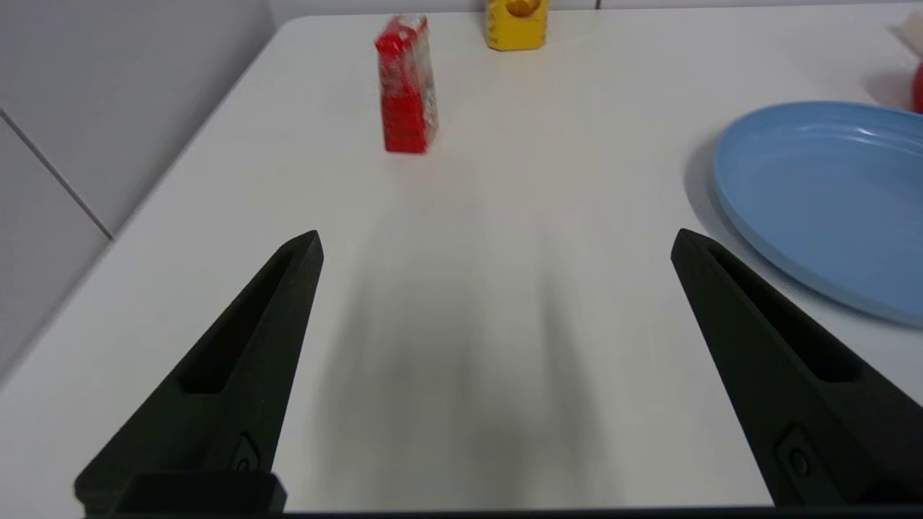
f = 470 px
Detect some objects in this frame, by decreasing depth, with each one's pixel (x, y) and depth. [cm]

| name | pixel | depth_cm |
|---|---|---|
| red box | [409, 109] | 33.6 |
| blue plate | [831, 194] | 31.1 |

